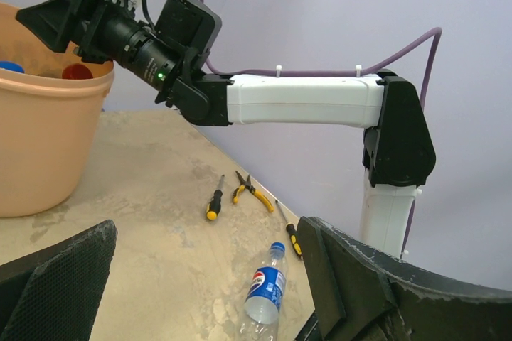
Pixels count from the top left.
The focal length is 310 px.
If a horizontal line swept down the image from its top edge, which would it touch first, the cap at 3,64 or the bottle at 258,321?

The cap

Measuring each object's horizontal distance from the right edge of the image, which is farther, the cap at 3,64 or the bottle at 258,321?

The cap

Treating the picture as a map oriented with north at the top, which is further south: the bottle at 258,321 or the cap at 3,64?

The bottle

